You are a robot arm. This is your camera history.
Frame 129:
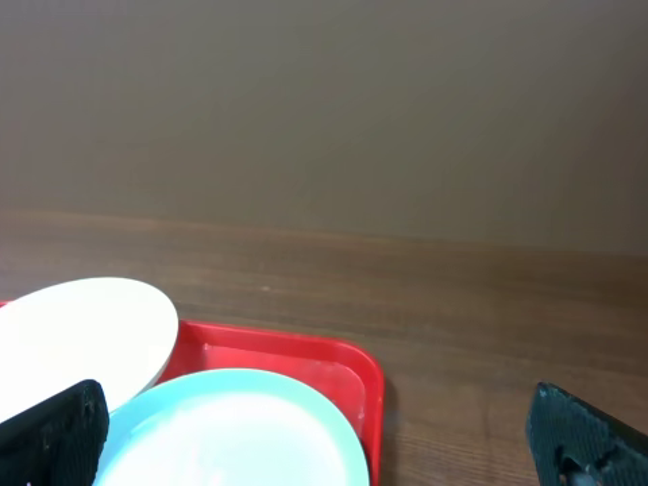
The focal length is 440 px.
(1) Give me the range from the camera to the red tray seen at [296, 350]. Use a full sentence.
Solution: The estimated depth of the red tray seen at [296, 350] from the camera is 0.387 metres.
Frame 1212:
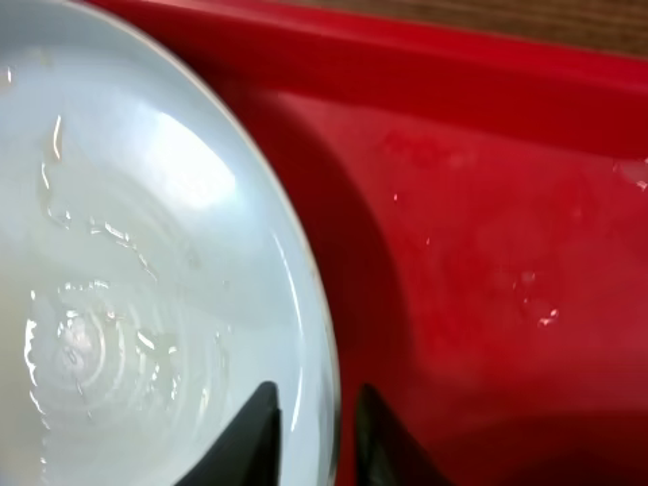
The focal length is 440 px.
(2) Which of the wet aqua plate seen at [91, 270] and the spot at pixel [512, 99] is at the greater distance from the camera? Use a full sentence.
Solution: Between the wet aqua plate seen at [91, 270] and the spot at pixel [512, 99], the object deeper in the scene is the wet aqua plate seen at [91, 270].
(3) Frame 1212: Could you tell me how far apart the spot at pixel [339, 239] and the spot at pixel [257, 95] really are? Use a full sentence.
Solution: As the crow flies, the spot at pixel [339, 239] to the spot at pixel [257, 95] is 0.042 metres.
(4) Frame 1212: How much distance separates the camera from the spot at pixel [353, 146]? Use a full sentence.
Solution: The spot at pixel [353, 146] appears at a camera distance of 0.106 metres.
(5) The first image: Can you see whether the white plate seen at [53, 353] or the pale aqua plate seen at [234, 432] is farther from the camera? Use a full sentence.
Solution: Between the white plate seen at [53, 353] and the pale aqua plate seen at [234, 432], the object deeper in the scene is the white plate.
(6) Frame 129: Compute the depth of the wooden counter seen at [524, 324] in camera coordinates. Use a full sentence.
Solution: The z-distance from the camera to the wooden counter seen at [524, 324] is 0.440 metres.
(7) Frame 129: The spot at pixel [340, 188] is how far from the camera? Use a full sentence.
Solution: The distance between the lens and the spot at pixel [340, 188] is 0.611 metres.
